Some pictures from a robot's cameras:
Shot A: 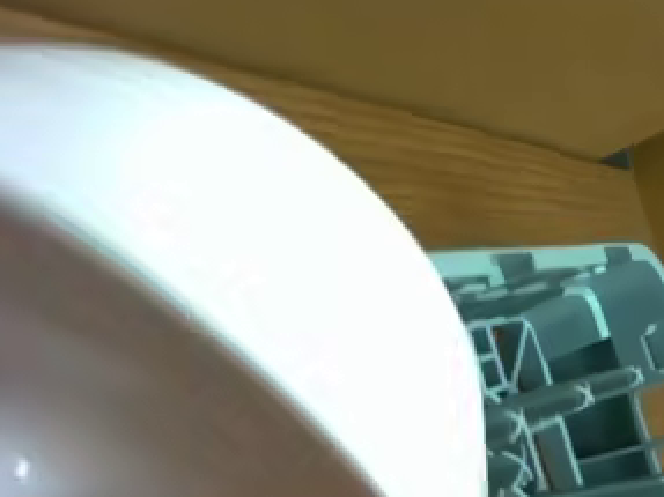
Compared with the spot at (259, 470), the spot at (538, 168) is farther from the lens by 375 millimetres.
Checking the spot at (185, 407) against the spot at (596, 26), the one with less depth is the spot at (185, 407).
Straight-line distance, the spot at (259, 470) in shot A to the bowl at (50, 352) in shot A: 42 millimetres.
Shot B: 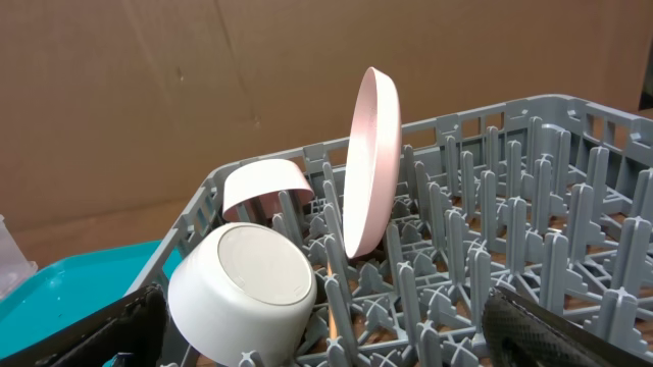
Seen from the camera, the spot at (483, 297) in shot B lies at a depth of 247 millimetres.
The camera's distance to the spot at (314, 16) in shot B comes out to 532 millimetres.
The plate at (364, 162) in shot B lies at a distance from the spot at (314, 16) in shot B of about 295 millimetres.
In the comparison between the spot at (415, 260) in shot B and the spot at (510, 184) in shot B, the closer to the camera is the spot at (415, 260) in shot B.
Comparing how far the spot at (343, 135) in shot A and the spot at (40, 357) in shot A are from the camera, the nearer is the spot at (40, 357) in shot A.
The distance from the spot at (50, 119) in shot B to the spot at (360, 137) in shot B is 609 millimetres.
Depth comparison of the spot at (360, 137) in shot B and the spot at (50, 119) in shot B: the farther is the spot at (50, 119) in shot B.
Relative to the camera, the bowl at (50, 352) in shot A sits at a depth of 142 millimetres.
